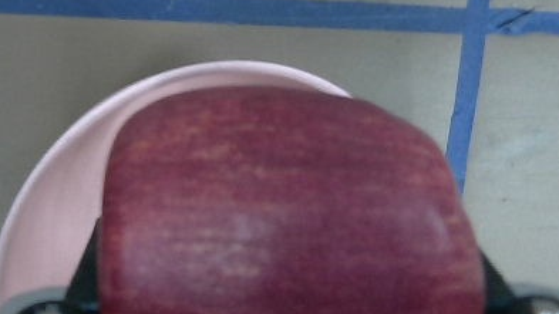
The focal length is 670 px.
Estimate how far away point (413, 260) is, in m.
0.113
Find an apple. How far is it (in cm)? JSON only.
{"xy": [293, 279], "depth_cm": 10.8}
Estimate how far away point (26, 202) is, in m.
0.172
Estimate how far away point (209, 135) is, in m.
0.126
